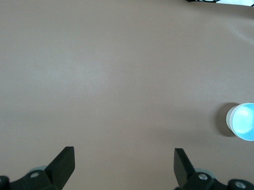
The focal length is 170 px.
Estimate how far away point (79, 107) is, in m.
0.578
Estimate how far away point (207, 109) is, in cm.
58.2
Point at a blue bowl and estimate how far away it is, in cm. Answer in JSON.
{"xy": [249, 122], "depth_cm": 57.2}
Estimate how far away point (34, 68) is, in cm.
57.7
